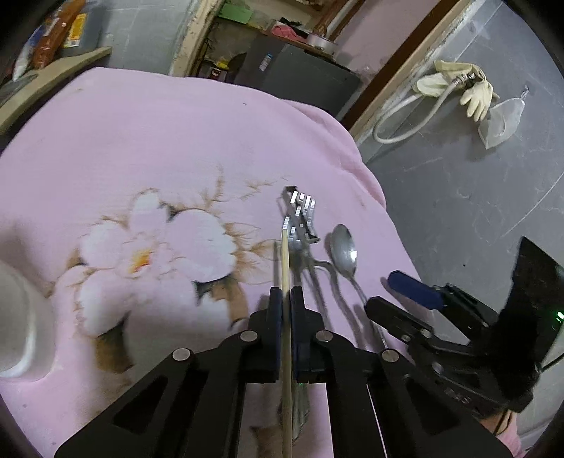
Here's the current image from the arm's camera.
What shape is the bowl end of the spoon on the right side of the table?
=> It is a rounded oval.
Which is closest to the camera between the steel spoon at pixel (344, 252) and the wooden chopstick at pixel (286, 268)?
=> the wooden chopstick
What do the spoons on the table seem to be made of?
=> Shiny metal
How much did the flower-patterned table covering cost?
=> The photo can't show what the table covering cost.
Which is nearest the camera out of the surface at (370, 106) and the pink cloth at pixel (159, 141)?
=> the pink cloth at pixel (159, 141)
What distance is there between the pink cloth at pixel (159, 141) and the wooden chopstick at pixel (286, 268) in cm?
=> 15.1 centimetres
